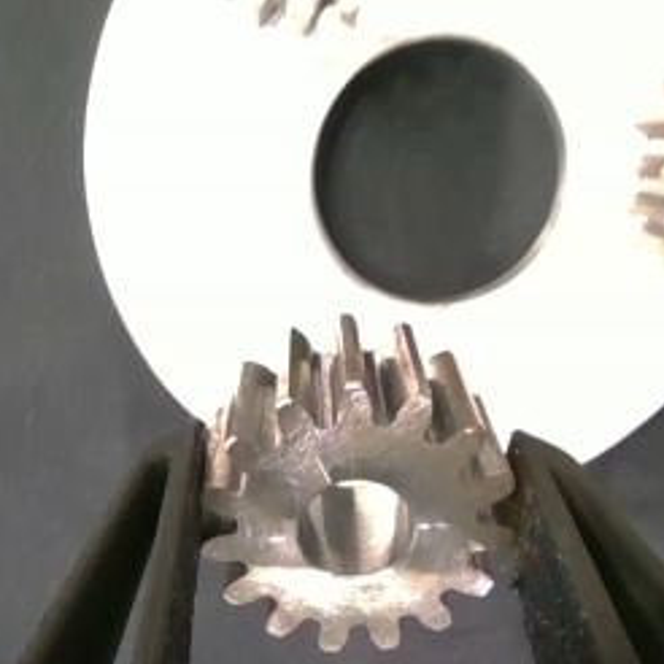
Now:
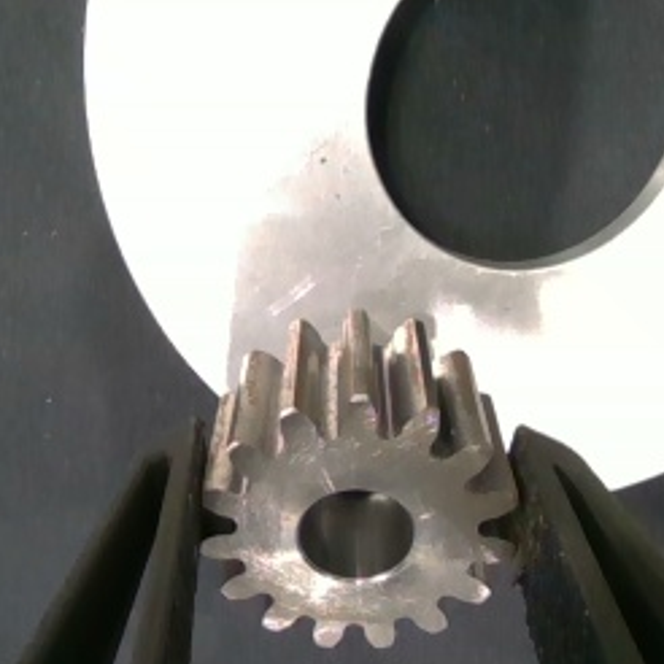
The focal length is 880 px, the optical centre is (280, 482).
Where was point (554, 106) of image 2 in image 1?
[455, 186]
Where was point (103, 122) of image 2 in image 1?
[87, 189]
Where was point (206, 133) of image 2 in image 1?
[171, 200]
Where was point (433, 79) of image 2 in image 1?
[356, 162]
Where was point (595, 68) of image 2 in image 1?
[486, 157]
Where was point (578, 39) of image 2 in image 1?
[473, 134]
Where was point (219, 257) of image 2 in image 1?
[181, 301]
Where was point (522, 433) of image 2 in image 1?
on the gripper
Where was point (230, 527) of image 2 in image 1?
on the gripper
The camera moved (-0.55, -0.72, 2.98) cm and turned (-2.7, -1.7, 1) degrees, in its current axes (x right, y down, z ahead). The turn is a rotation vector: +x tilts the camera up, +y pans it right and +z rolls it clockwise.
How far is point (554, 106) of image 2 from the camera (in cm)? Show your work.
Match in image 1: (455, 186)
Lens distortion: small
With the camera's turn undone = (455, 186) rotated by (2.7, 1.7, -1) degrees = (480, 134)
Parallax in x = 480 - 554 = -74 px
Pixels from centre = 480 - 280 = 200 px
Depth = (focal length * move right - pixels from centre * move ahead) / parallax = (880 * (-0.55) - 200 * 2.98) / (-74) = (-484 - 596) / (-74) = -1080 / (-74) = 14.6 cm
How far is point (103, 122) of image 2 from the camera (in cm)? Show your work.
Match in image 1: (87, 189)
Lens distortion: small
With the camera's turn undone = (87, 189) rotated by (2.7, 1.7, -1) degrees = (106, 147)
Parallax in y = 147 - 122 = 25 px
Pixels from centre = 147 - 482 = -335 px
Depth = (focal length * move down - pixels from centre * move ahead) / parallax = (880 * (-0.72) - (-335) * 2.98) / 25 = (-633.6 - (-998.3)) / 25 = 364.7 / 25 = 14.6 cm
